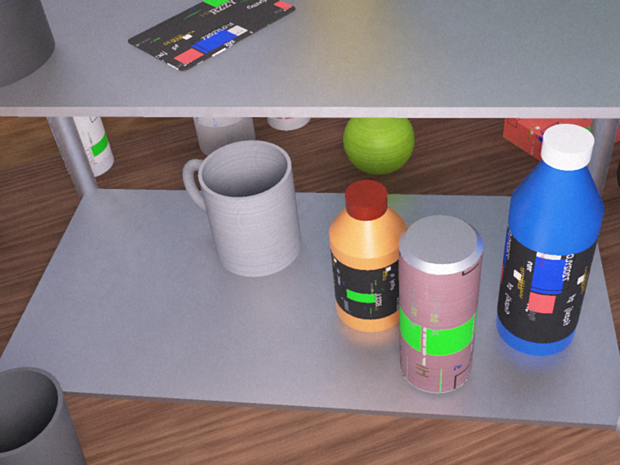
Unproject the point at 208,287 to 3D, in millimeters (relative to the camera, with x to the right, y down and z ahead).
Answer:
(-87, 47, 657)

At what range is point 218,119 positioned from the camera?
0.762m

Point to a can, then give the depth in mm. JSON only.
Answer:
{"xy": [438, 301], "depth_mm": 487}

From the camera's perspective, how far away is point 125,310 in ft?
2.119

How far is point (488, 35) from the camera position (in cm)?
41.2

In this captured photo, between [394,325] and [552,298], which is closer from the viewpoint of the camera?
[552,298]

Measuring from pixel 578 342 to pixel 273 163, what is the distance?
286 mm

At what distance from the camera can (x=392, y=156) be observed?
2.352ft

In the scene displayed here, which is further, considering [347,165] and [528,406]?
[347,165]

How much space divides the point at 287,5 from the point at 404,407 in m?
0.291

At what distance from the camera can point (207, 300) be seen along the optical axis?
2.119 ft

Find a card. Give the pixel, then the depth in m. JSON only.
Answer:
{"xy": [208, 29], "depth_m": 0.441}

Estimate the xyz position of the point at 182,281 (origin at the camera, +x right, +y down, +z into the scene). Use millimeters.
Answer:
(-110, 43, 664)

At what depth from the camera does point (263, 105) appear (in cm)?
38.2

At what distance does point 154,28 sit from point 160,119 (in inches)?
32.05

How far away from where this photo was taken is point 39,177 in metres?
0.799

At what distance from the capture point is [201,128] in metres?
0.778

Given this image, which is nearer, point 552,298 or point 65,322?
point 552,298

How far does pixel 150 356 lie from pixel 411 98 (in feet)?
1.097

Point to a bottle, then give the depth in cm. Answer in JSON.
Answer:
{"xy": [549, 246], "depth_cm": 49.8}
